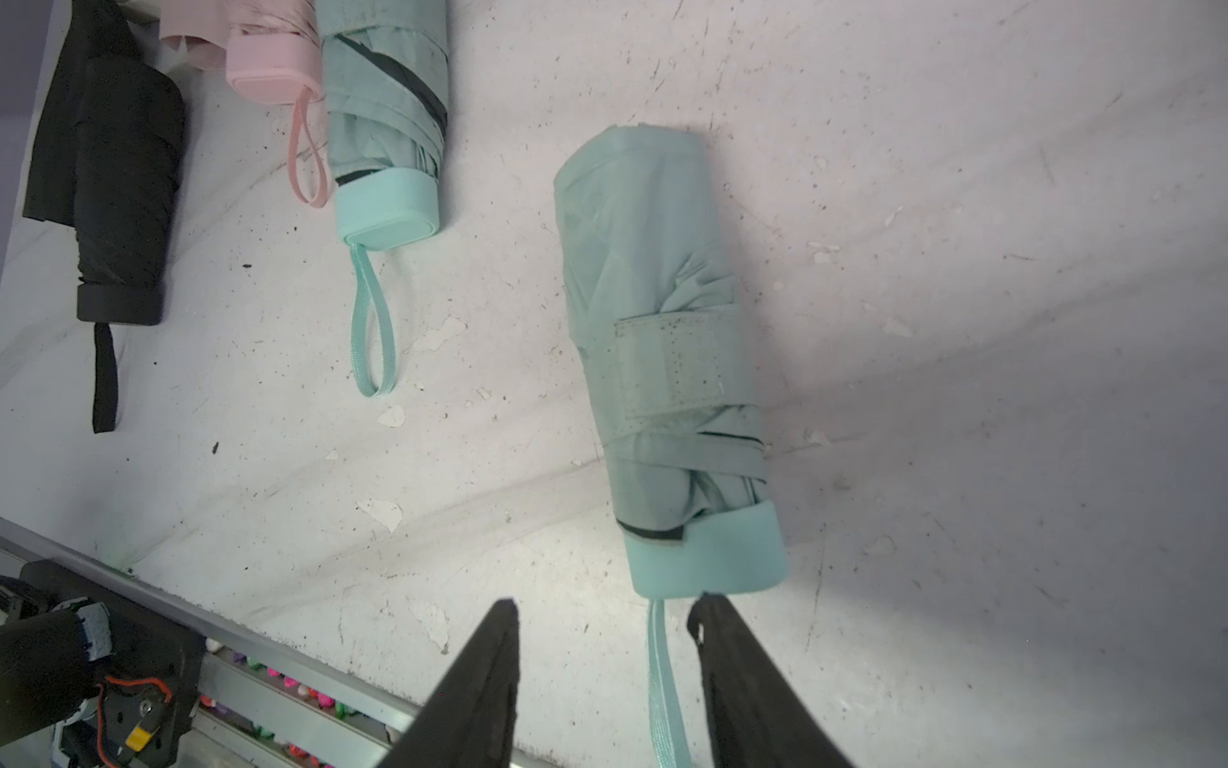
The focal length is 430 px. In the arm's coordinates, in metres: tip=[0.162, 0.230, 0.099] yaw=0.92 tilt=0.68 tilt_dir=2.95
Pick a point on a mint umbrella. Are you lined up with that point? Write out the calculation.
Mint umbrella: pixel (664, 346)
Where the gripper would land if lowered straight down: (662, 563)
Offset right in the image: about 0.003 m
Offset up in the image: about 0.067 m
Image right, in the arm's axes = (cos(yaw), sin(yaw)) = (cos(0.92), sin(0.92)) = (0.606, 0.796)
Image up, in the arm's axes = (-sin(yaw), cos(yaw)) = (-0.796, 0.606)
Move = offset right * image right + offset up * image up = 0.003 * (0.606, 0.796) + 0.067 * (-0.796, 0.606) = (-0.052, 0.043) m
New position = tip + move = (0.162, 0.230) + (-0.052, 0.043) = (0.110, 0.273) m
Length of the move = sqrt((-0.052)^2 + 0.043^2) = 0.067 m
Lined up (within 0.02 m)? 0.067 >= 0.02, so no
